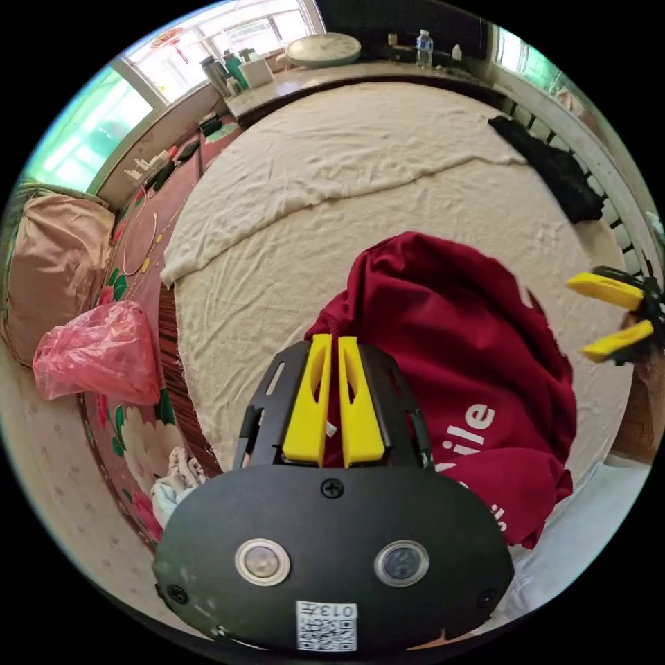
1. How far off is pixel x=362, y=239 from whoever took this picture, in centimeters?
21.6
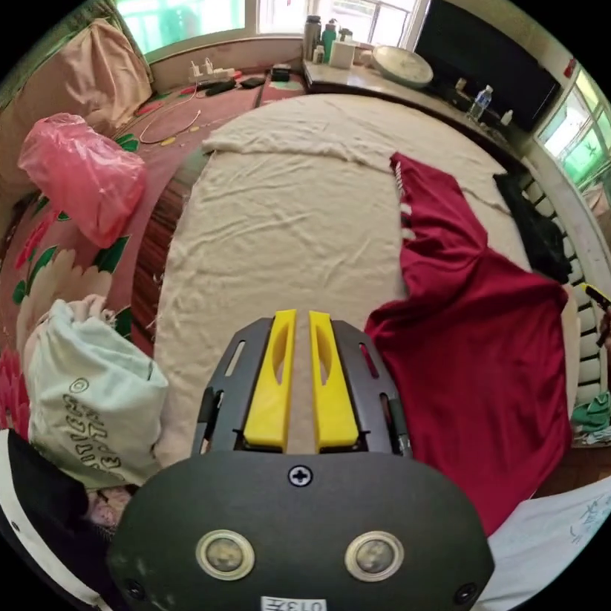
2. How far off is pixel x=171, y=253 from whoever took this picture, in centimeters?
24.9
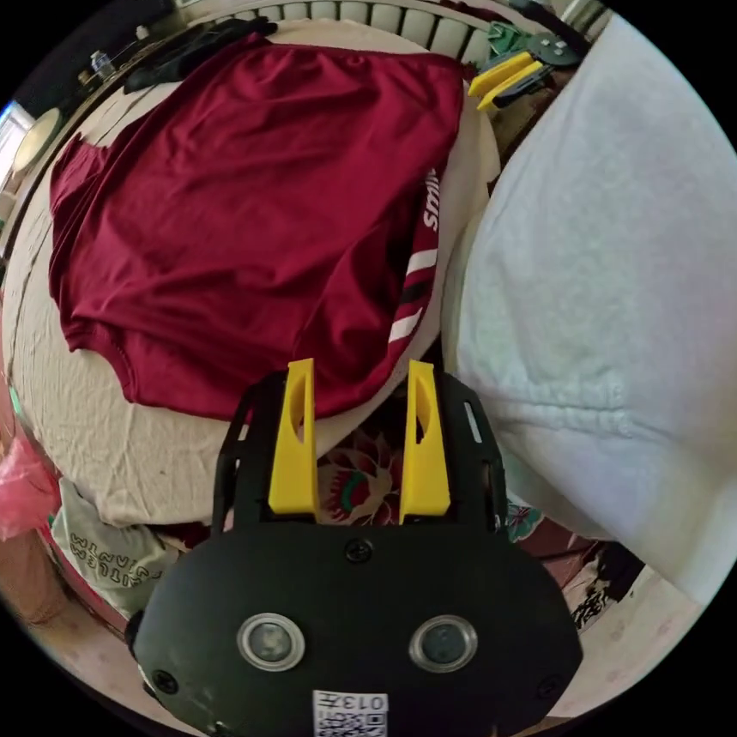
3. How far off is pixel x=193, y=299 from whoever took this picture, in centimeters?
18.3
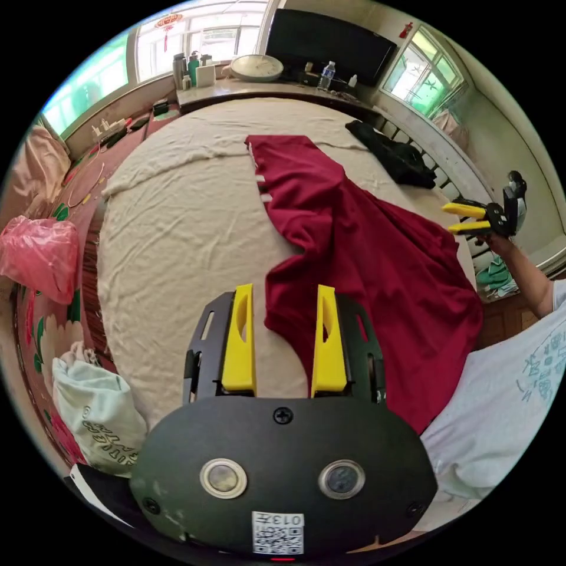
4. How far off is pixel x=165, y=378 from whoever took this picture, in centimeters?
17.3
